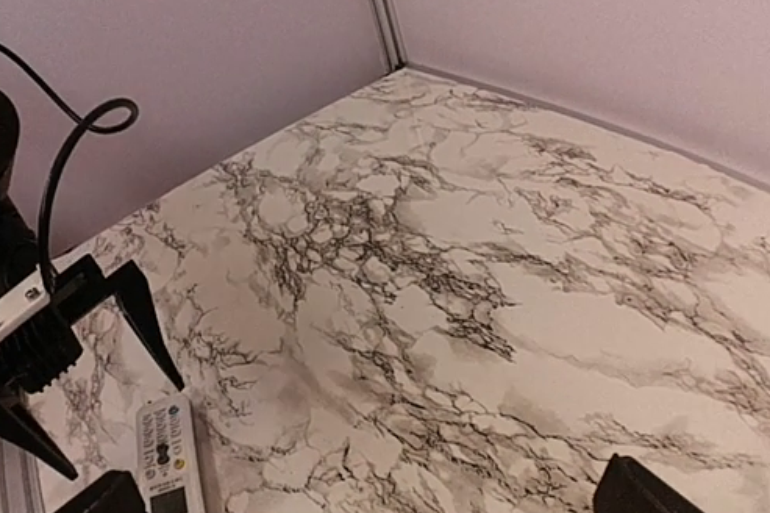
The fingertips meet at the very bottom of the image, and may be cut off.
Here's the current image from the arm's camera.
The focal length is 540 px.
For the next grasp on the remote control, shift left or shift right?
Should be left.

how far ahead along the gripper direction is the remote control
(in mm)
161 millimetres along the approach axis.

